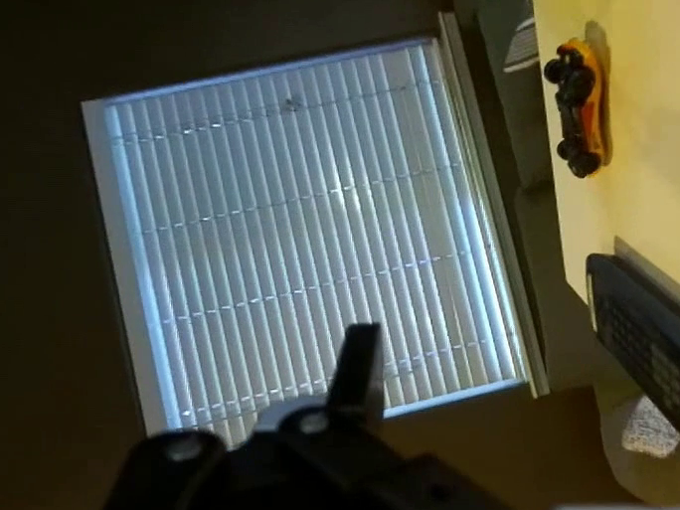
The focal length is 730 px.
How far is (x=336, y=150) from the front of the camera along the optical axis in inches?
91.22

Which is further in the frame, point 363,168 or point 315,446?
point 363,168

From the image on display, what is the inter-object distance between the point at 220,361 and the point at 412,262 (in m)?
0.64

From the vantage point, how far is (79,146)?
7.615ft

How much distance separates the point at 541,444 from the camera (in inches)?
84.91

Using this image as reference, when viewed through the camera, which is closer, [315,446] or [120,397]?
[315,446]

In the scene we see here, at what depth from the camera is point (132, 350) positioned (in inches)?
87.72

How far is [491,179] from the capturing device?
2.26 metres

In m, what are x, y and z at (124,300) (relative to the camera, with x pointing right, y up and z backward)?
(-0.621, -0.136, -2.250)

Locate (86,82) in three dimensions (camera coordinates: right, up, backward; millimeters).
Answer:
(-753, 523, -2346)

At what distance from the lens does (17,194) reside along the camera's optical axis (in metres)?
2.31

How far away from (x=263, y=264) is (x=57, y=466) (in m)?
0.81

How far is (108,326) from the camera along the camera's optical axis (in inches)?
88.26

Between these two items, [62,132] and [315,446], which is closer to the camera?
[315,446]

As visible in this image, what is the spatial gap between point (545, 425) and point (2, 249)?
1.69 metres

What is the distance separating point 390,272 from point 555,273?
505 mm

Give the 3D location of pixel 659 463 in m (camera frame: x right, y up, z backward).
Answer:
(0.782, -0.514, -1.694)

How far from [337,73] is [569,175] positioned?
198.5cm

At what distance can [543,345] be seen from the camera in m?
2.13

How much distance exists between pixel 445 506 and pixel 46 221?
2.38 metres

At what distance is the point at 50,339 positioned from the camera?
7.367ft
